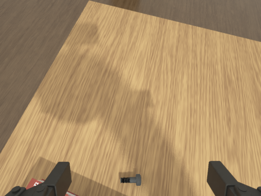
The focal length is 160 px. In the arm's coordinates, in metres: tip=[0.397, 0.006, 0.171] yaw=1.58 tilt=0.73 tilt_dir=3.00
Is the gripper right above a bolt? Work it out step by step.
Bolt: at (132, 179)
Spot straight below the gripper: (125, 177)
Error right in the image ~ 0.010 m
Error up in the image ~ -0.002 m
Image right, in the arm's axes = (cos(yaw), sin(yaw)) = (cos(1.58), sin(1.58)) = (-0.009, 1.000)
Image up, in the arm's axes = (-sin(yaw), cos(yaw)) = (-1.000, -0.009)
Move = error right * image right + error up * image up = 0.010 * (-0.009, 1.000) + (-0.002) * (-1.000, -0.009) = (0.002, 0.010) m
New position = tip + move = (0.397, 0.006) + (0.002, 0.010) = (0.399, 0.016) m
Distance to move = sqrt(0.002**2 + 0.010**2) = 0.010 m
Lined up (within 0.02 m)? 0.010 < 0.02, so yes
